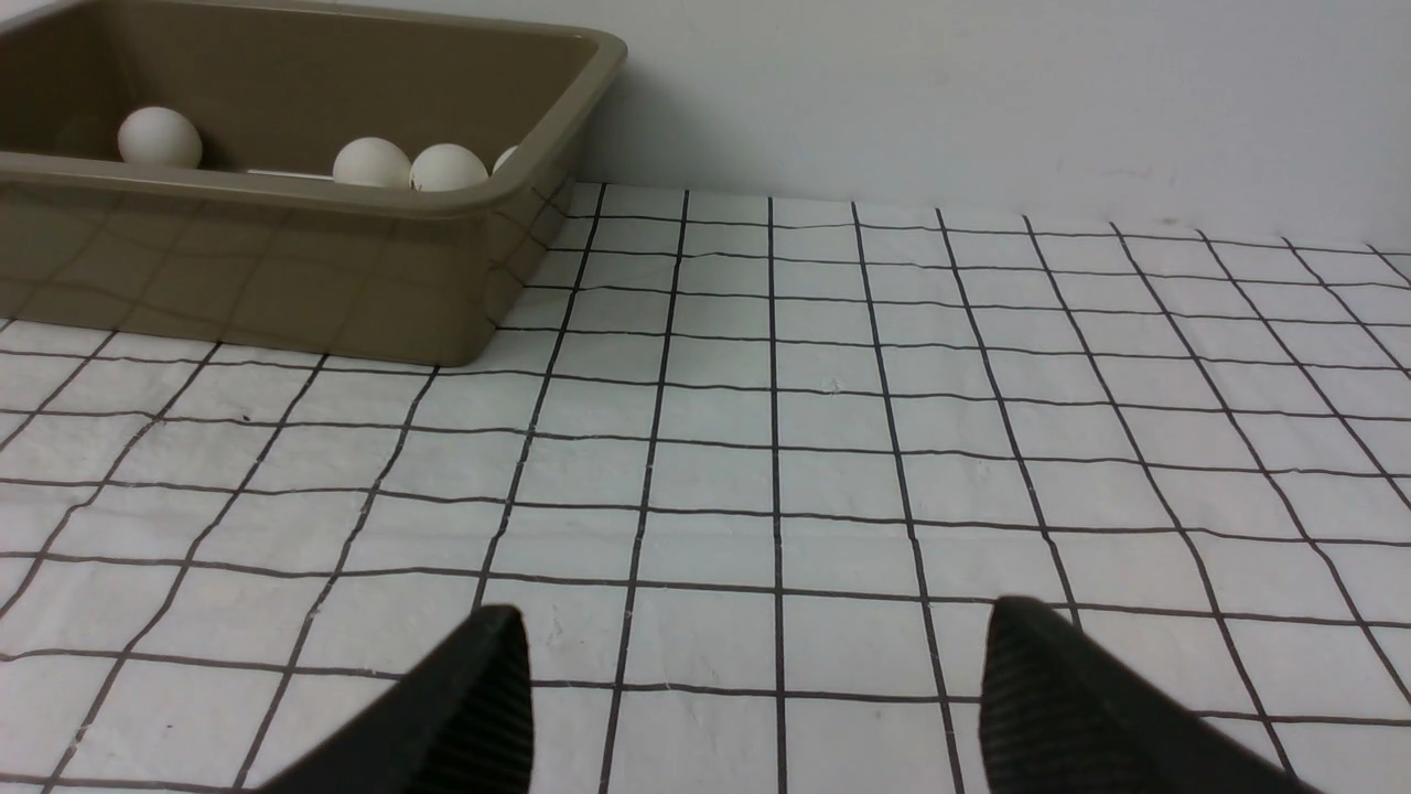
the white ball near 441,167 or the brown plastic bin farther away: The white ball.
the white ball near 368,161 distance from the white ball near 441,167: 3.7 centimeters.
